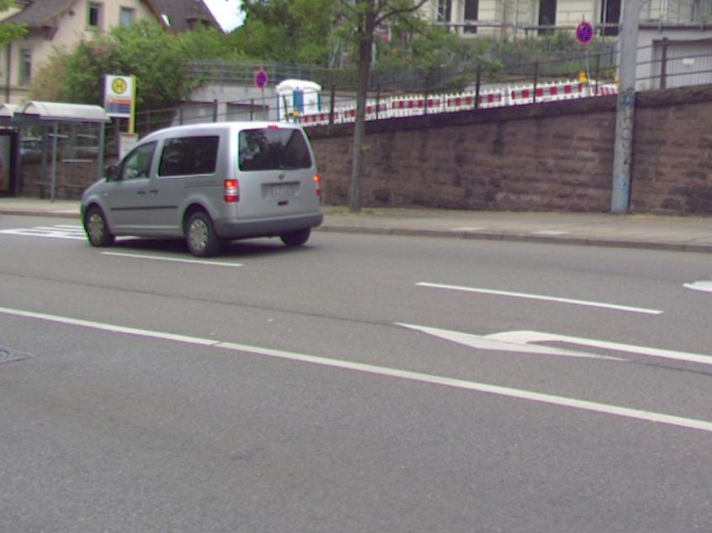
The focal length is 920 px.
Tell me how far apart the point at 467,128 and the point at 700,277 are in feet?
34.3

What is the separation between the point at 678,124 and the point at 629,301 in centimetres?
885

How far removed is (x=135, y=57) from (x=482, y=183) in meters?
24.6

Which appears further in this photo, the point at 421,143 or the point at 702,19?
the point at 702,19

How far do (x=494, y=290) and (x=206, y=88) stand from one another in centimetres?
3174

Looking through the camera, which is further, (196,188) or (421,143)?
(421,143)

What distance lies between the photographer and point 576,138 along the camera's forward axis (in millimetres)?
17572

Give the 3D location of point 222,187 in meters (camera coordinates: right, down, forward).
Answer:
(-1.70, -1.03, 12.69)

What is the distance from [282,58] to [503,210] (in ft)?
92.8

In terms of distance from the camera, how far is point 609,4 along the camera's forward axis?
34.2 m

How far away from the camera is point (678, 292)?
28.8 ft

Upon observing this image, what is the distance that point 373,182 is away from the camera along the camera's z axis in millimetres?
21392

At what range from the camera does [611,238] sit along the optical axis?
12975 millimetres

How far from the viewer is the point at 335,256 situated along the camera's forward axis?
511 inches

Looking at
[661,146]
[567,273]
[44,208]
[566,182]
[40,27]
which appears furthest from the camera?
[40,27]

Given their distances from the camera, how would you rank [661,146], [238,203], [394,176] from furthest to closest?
[394,176], [661,146], [238,203]

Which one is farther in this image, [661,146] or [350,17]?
[350,17]

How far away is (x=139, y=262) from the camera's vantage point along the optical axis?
13.4 metres

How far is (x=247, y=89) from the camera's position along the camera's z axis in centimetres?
3778

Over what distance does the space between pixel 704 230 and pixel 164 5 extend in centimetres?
5481

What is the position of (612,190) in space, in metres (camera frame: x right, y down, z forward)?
(4.83, -1.35, 16.89)

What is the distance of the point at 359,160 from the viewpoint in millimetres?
18689

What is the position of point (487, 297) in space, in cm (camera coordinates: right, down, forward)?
(130, 31, 914)
